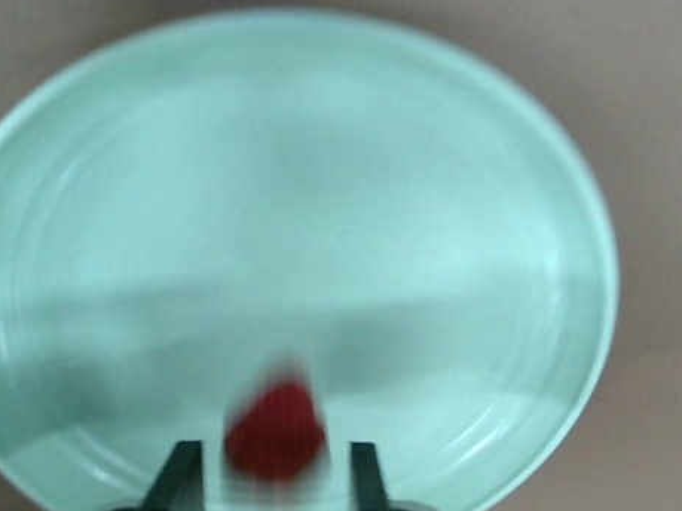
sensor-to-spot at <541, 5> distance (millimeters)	156
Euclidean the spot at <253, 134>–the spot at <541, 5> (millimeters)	84
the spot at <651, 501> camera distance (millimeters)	261
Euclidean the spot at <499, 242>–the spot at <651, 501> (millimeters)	166
